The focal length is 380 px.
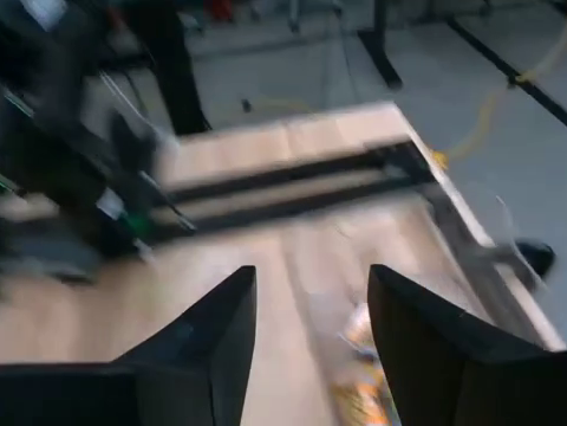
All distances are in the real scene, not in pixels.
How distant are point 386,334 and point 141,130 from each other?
522 millimetres

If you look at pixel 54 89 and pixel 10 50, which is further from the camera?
pixel 54 89

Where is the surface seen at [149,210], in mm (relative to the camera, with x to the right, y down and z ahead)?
(-156, -3, 442)

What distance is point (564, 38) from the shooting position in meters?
2.355

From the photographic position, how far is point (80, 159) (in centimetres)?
33.4

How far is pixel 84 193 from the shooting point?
35.8 centimetres

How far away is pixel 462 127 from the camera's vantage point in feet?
6.209

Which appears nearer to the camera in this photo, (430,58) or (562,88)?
(562,88)

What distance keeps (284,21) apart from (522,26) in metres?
1.637

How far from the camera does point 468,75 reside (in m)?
2.220

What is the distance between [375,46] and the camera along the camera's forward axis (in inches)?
97.40

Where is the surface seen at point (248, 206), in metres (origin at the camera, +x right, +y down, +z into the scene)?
(-0.041, -0.008, 0.455)

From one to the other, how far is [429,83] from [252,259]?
2.143 meters

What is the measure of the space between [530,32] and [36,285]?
118.35 inches

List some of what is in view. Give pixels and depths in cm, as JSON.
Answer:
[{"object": "orange-gold bar", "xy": [357, 385], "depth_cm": 30.9}]

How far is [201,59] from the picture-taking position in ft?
8.753

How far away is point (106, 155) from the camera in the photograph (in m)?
0.375

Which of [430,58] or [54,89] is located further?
[430,58]
